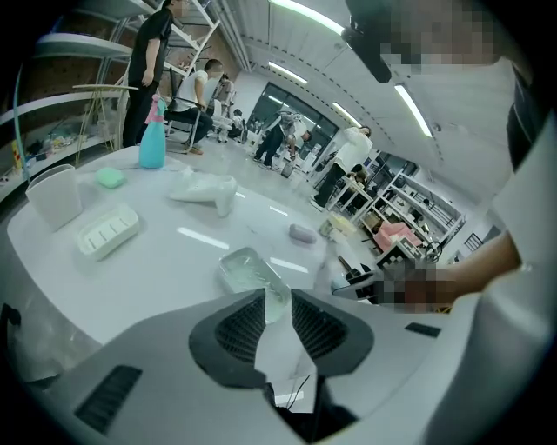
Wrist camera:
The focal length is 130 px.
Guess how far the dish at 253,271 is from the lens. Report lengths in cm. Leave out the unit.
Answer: 22.2
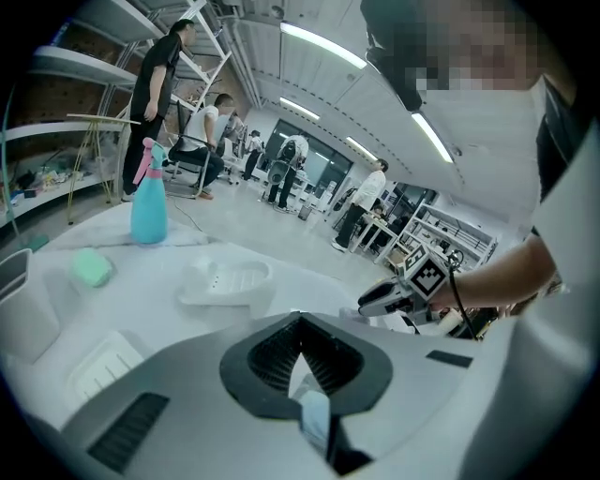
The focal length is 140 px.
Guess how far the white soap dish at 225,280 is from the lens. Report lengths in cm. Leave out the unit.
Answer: 20.5
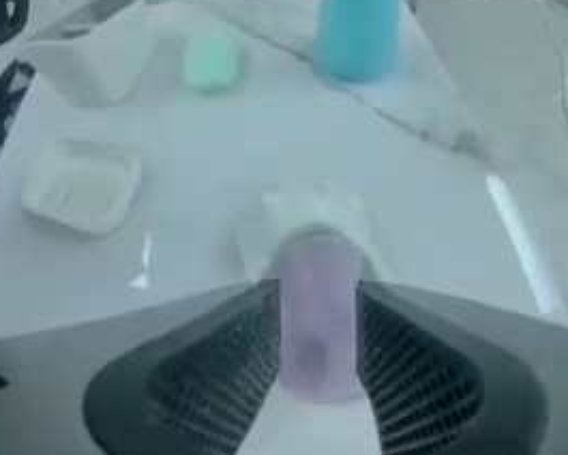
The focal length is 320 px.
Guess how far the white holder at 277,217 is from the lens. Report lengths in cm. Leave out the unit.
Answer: 19.6
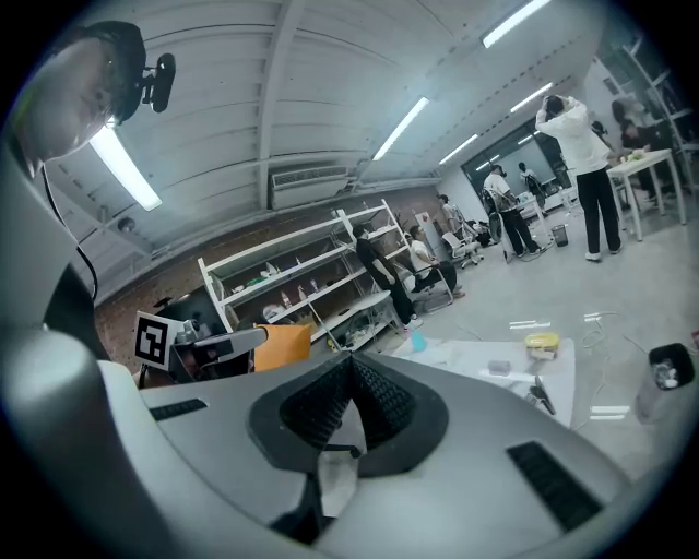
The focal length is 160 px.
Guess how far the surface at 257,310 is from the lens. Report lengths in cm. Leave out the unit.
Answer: 218.4
